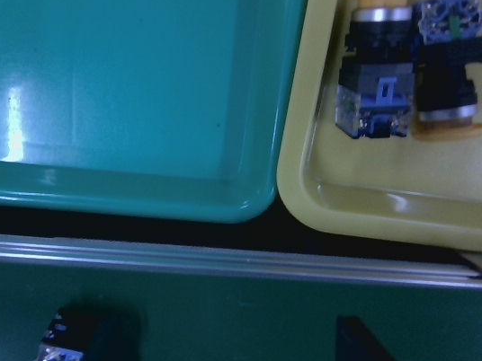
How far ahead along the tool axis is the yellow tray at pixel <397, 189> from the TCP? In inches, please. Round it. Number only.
4

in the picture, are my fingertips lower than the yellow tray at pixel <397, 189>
yes

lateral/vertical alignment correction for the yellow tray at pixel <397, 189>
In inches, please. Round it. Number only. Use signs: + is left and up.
(-5, 2)

